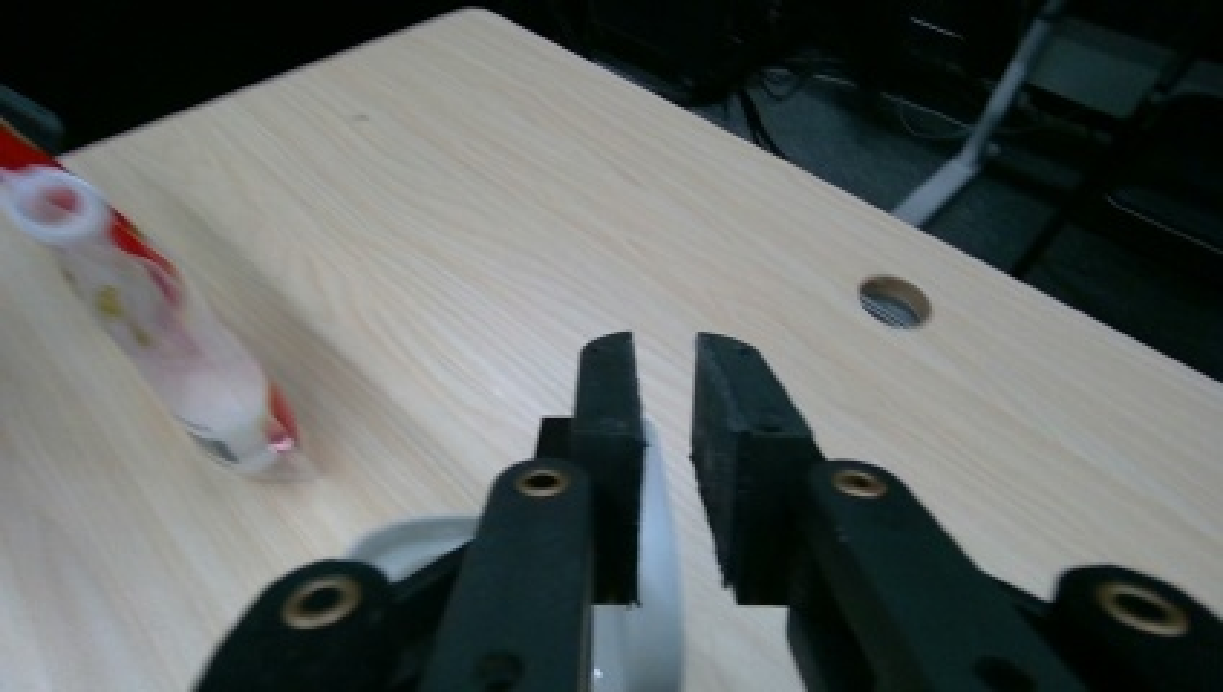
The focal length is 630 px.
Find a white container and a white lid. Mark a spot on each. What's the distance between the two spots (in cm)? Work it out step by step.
White container: at (200, 370), depth: about 25.1 cm
White lid: at (56, 209), depth: about 18.2 cm
Gap across the image: about 5.0 cm
Depth gap = 25.1 - 18.2 = 6.9 cm
Distance = sqrt(gap across the image^2 + depth gap^2) = sqrt(5.0^2 + 6.9^2) = 8.5 cm
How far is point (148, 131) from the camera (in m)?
0.51
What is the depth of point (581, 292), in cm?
42.1
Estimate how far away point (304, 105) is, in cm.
54.4
